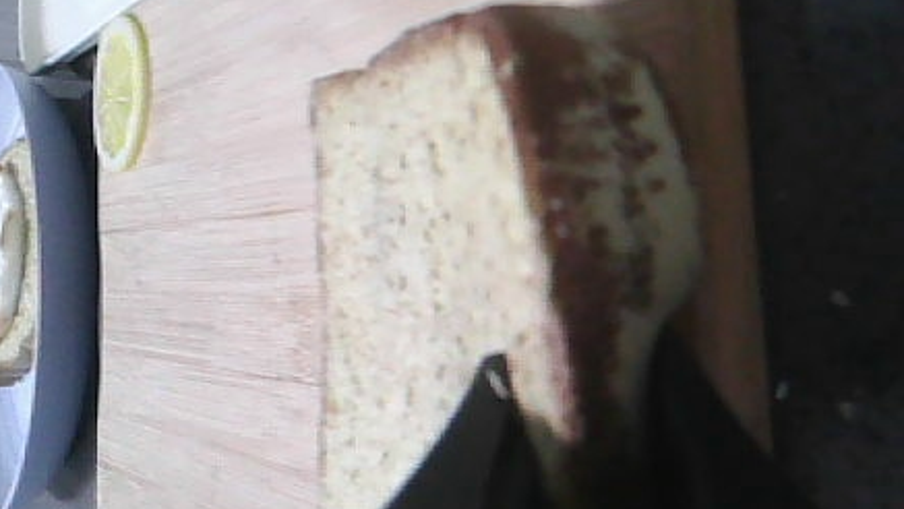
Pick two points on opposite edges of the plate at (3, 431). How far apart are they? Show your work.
True size ≈ 19.5 cm
Opposite edges: (19, 73), (19, 505)
Size in the image = 505 - 73 = 432 px
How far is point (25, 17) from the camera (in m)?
0.547
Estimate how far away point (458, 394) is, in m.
0.118
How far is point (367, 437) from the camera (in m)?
0.153
